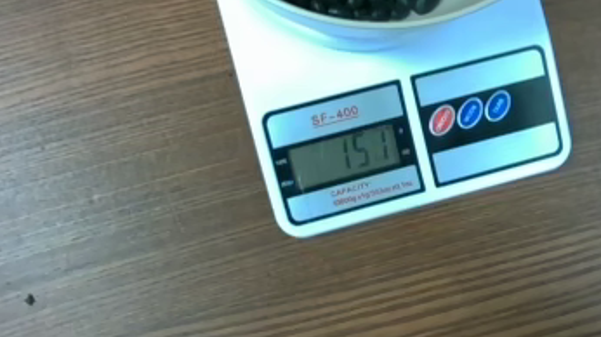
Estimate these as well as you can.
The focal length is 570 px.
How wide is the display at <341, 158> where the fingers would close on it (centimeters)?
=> approximately 2.1cm
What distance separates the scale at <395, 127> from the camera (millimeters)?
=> approximately 272mm
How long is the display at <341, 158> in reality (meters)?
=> approximately 0.049m
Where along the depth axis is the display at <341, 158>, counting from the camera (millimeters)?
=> approximately 271mm
